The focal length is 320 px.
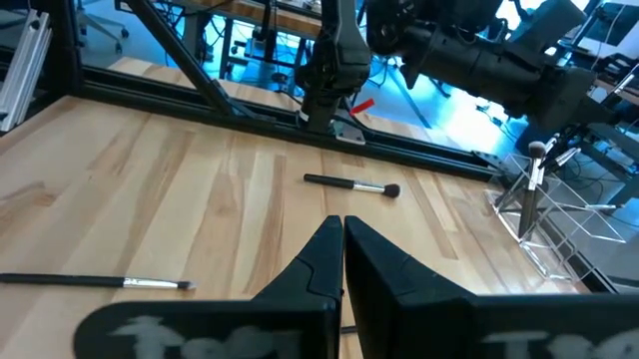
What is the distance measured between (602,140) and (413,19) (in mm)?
3376

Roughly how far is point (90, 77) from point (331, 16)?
369 millimetres

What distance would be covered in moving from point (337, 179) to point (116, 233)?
0.877 ft

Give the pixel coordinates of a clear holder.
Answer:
[545, 215]

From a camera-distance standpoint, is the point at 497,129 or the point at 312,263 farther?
the point at 497,129

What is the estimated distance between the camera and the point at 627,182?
99.33 inches

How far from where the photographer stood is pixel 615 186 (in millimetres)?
2736

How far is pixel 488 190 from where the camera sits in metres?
0.555

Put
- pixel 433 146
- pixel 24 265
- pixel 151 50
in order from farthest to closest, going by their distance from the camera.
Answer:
pixel 151 50 → pixel 433 146 → pixel 24 265

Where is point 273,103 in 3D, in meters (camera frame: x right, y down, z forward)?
(-0.081, -0.133, 0.594)

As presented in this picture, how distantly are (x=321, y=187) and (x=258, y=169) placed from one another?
0.089 metres

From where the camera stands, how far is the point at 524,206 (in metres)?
0.467

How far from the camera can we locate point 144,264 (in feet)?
0.912

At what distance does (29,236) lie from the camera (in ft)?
0.885

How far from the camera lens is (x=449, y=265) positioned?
0.381 m

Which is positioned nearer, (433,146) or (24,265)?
(24,265)

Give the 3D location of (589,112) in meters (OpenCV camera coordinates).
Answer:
(0.279, -0.065, 0.329)

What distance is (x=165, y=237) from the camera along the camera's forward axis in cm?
30.6
